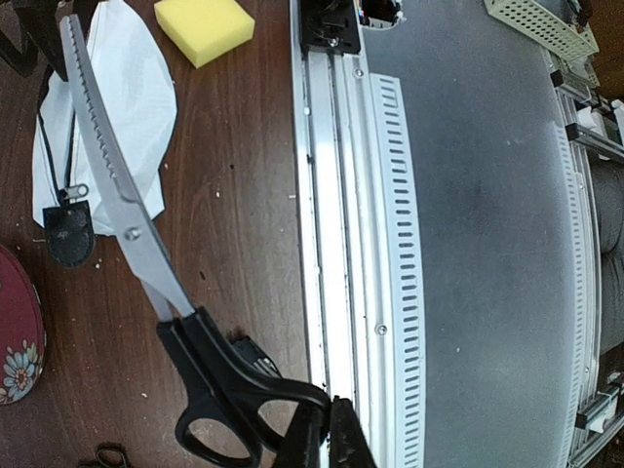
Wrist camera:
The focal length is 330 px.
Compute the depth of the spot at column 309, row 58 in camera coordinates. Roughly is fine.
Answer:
around 13 inches
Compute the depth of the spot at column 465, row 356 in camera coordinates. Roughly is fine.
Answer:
around 14 inches
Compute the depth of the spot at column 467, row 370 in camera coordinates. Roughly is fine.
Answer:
around 14 inches
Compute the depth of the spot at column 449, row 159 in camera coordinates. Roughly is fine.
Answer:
around 14 inches
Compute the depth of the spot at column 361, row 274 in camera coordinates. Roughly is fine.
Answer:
around 12 inches
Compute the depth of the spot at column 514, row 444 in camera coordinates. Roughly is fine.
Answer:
around 15 inches
